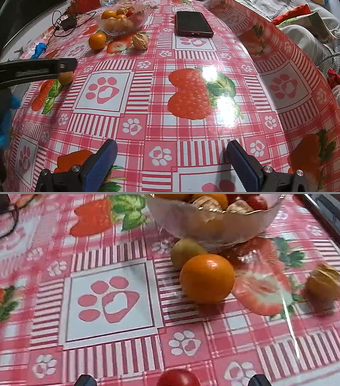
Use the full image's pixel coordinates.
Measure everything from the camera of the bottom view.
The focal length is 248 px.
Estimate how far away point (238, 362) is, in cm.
14.6
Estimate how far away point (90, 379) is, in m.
0.114
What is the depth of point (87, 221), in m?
0.240
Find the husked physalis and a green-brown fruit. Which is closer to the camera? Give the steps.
Husked physalis: pixel (324, 281), depth: about 15.0 cm
Green-brown fruit: pixel (186, 251), depth: about 17.2 cm
Depths: 15.0 < 17.2
Answer: husked physalis
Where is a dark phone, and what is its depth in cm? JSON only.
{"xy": [328, 205], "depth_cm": 22.4}
